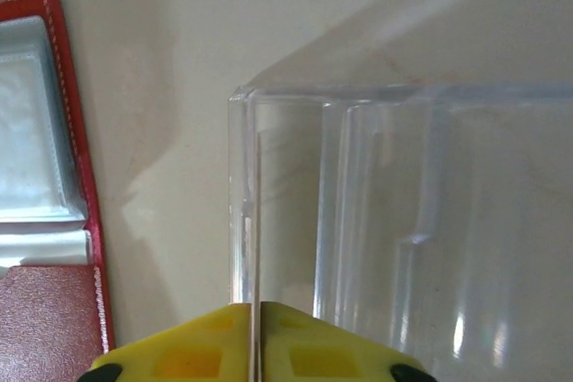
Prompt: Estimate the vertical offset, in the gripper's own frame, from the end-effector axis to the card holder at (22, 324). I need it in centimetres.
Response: 5.5 down

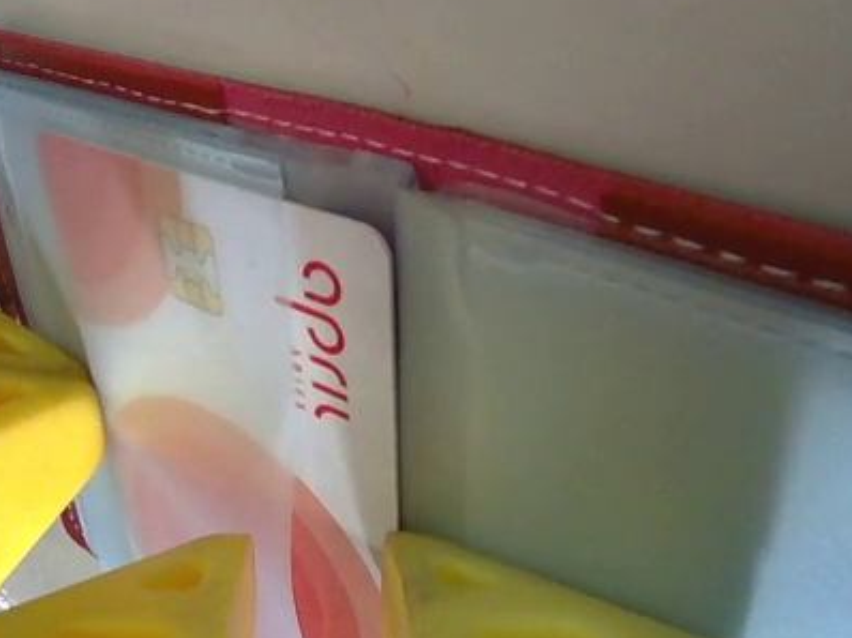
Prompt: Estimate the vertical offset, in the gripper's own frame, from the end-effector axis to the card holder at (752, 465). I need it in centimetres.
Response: 3.0 up

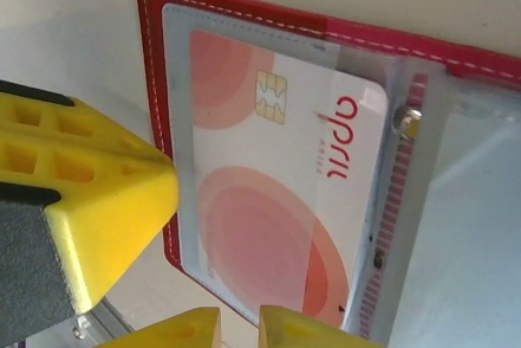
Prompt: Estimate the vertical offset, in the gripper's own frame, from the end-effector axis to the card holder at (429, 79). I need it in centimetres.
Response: 5.0 up

